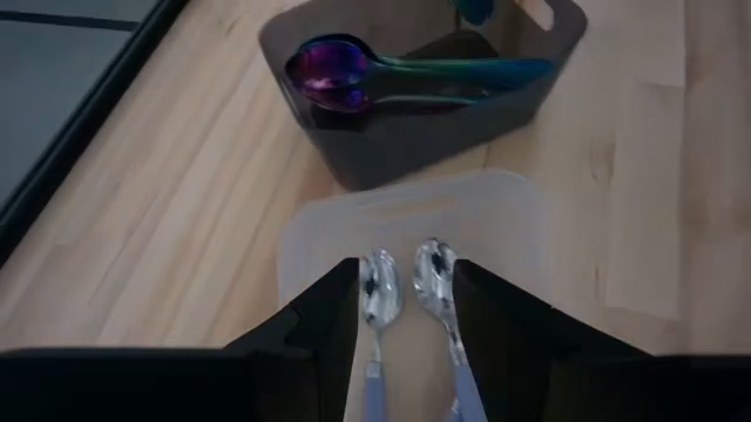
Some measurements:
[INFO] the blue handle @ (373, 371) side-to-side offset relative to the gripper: 1.3 centimeters left
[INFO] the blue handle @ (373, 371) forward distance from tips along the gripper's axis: 8.9 centimeters
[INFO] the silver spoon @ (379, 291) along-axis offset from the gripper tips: 11.8 centimeters
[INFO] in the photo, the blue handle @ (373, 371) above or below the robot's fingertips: below
